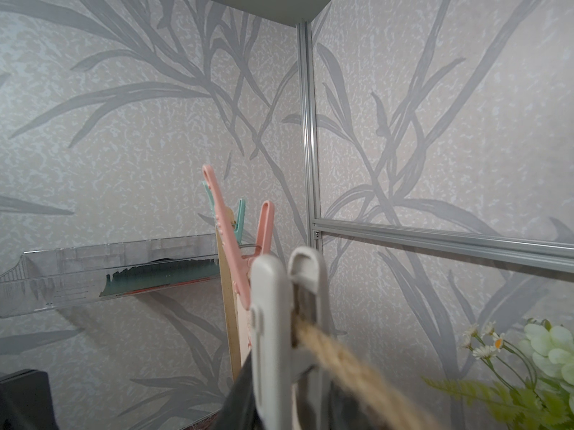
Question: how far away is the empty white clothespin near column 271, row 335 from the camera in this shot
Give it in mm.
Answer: 59 mm

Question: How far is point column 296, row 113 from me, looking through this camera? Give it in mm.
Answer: 731 mm

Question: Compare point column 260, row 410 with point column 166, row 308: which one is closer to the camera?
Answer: Point column 260, row 410

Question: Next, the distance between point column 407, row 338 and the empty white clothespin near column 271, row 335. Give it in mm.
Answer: 589 mm

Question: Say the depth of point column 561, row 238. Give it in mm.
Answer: 316 mm

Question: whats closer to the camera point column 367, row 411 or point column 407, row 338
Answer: Point column 367, row 411

